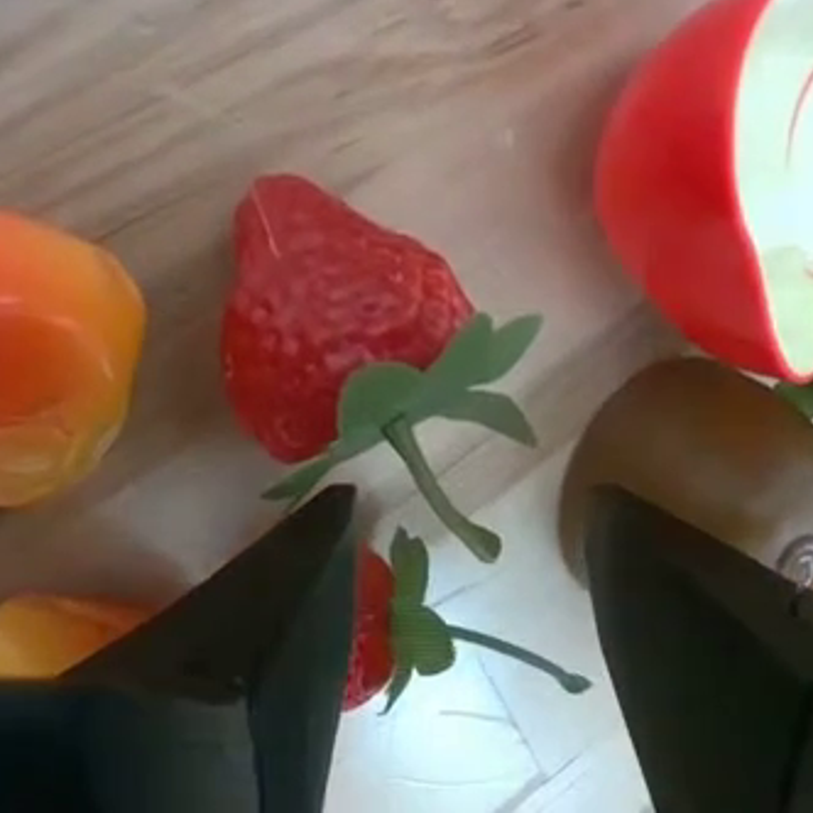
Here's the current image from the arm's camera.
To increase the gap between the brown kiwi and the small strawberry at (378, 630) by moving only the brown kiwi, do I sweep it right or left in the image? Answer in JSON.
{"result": "right"}
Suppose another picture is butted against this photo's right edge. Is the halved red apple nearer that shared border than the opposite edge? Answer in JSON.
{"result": "yes"}
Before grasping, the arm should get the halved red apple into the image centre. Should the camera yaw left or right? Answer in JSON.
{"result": "right"}
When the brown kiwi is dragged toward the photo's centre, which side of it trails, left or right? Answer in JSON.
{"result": "right"}
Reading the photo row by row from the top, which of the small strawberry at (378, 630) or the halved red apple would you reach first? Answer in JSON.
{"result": "the halved red apple"}
